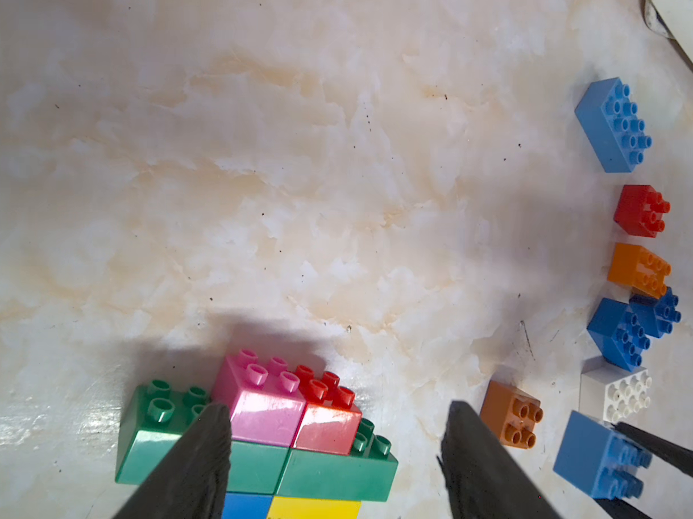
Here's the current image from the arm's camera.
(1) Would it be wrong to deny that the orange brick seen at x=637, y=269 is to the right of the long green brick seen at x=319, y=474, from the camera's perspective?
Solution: yes
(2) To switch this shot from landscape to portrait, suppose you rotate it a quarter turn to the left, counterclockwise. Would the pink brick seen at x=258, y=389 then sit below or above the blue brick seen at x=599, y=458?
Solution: below
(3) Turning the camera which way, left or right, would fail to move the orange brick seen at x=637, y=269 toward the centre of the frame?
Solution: left
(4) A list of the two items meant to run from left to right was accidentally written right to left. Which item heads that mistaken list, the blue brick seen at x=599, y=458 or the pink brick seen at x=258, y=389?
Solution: the blue brick
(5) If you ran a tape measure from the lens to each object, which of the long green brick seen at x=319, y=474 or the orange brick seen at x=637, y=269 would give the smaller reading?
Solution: the long green brick
